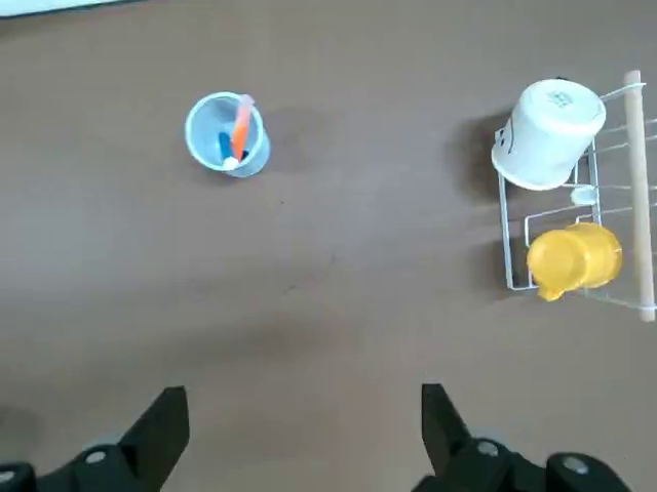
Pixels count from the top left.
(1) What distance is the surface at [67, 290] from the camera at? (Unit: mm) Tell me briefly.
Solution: From where the picture was taken, the surface at [67, 290] is about 570 mm away.
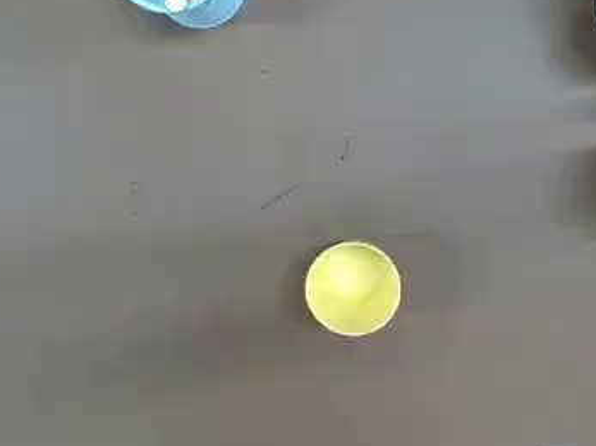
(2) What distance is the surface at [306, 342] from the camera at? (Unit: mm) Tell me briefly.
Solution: From where the picture was taken, the surface at [306, 342] is about 625 mm away.
